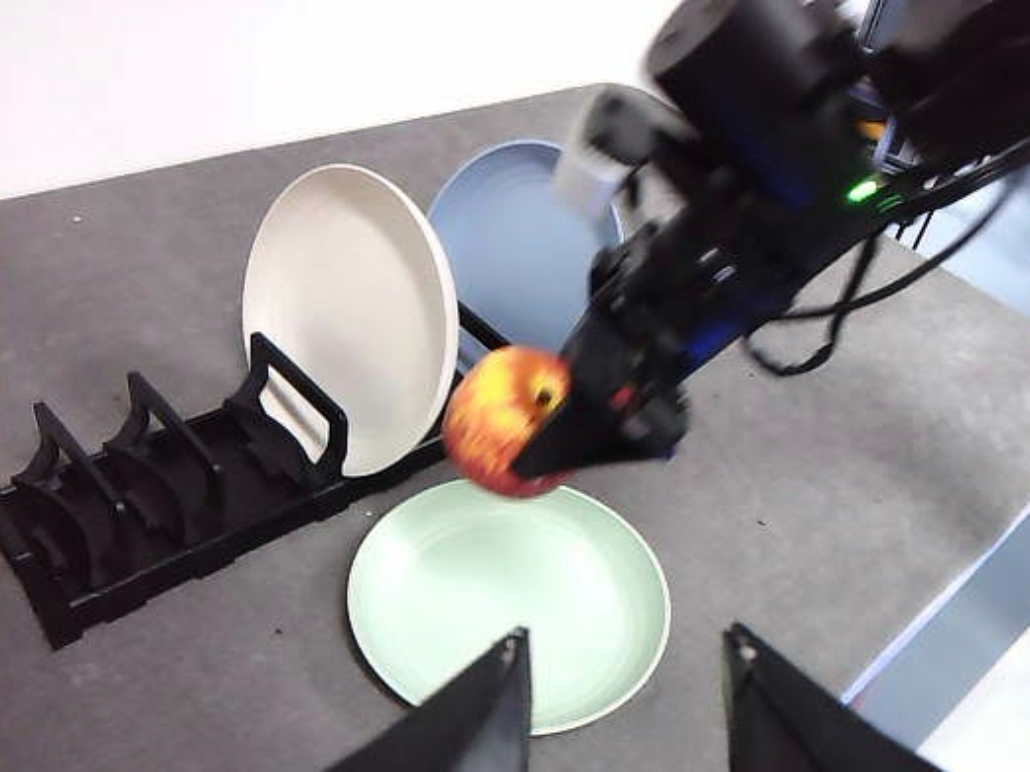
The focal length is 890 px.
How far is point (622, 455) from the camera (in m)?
0.425
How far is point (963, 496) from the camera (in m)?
0.751
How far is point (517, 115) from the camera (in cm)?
110.3
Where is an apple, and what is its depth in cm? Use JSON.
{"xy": [506, 419], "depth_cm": 42.6}
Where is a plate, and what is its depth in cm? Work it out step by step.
Pixel: (510, 603)
Edges: (352, 563), (667, 639)
Span in the image = sqrt((667 - 352)**2 + (639 - 563)**2) = 324 px
Actual span ~ 20.2 cm
Distance = focal length * actual span / span in the image = 890 * 20.2 / 324 = 55.5 cm
